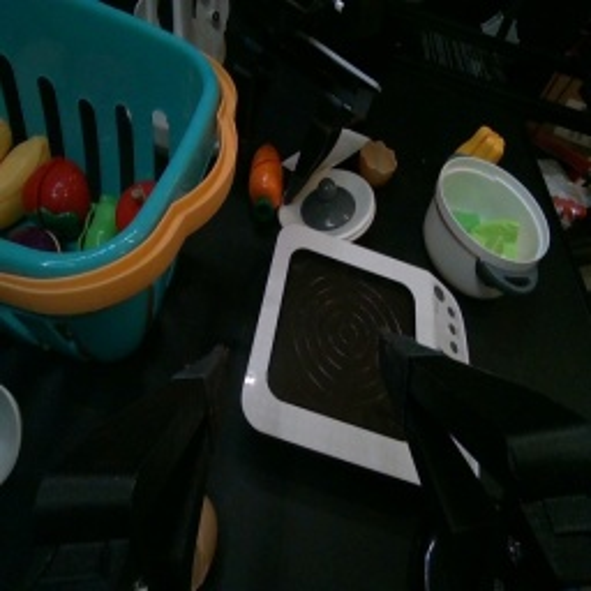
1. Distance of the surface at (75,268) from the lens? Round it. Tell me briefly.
The depth is 15 cm.
